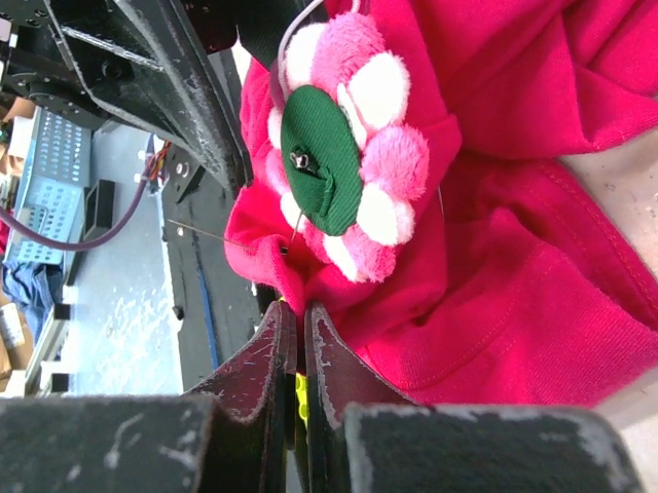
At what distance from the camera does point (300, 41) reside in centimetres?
11.2

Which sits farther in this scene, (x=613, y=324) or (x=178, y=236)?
(x=178, y=236)

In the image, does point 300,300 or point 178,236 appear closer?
point 300,300

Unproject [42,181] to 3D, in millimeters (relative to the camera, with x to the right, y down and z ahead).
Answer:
(-430, -98, 647)

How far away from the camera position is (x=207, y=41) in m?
0.17

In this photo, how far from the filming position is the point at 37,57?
0.31m

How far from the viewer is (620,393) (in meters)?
0.13

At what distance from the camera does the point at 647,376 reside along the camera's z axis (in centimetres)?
12.5

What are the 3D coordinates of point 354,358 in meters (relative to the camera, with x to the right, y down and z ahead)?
(0.005, 0.024, 0.094)

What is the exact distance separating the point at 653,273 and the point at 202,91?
5.23 inches

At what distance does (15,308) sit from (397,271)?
1436mm

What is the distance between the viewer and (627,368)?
0.12 m

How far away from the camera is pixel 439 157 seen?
0.380ft

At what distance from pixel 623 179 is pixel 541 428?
13.1cm

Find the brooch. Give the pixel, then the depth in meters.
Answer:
[334, 154], 0.111 meters

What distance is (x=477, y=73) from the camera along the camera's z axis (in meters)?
0.13

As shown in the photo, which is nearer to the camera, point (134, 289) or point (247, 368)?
point (247, 368)

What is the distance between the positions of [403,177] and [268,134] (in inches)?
2.15
